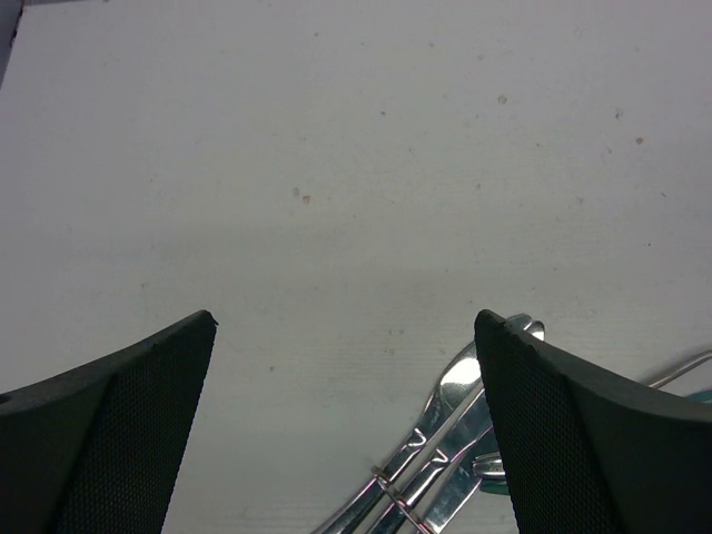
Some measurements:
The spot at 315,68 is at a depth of 15.1in.
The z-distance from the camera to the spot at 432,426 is 11.1in.
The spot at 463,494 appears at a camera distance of 10.6in.
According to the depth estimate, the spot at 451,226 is 12.8in from the camera.
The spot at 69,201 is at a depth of 14.5in.
